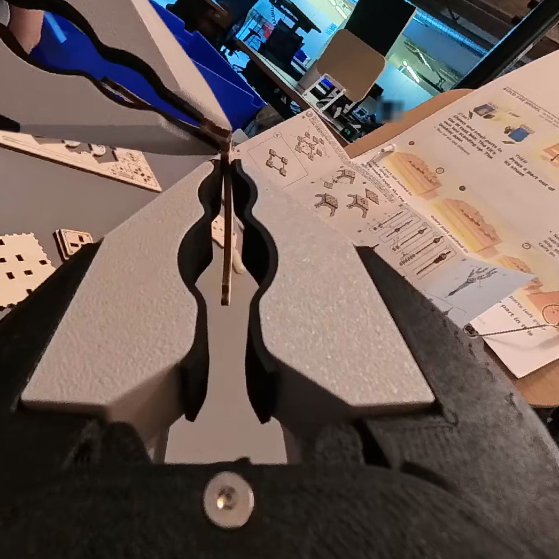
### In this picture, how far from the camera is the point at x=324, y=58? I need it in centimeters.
Roughly 203.9 centimeters from the viewpoint.

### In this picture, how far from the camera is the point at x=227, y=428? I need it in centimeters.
Roughly 27.4 centimeters from the viewpoint.

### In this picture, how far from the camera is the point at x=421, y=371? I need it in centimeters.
Roughly 7.5 centimeters from the viewpoint.

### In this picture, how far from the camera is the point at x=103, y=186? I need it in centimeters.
Roughly 34.1 centimeters from the viewpoint.

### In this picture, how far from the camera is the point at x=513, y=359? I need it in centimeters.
Roughly 41.2 centimeters from the viewpoint.

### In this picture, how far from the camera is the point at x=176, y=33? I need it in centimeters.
Roughly 61.4 centimeters from the viewpoint.

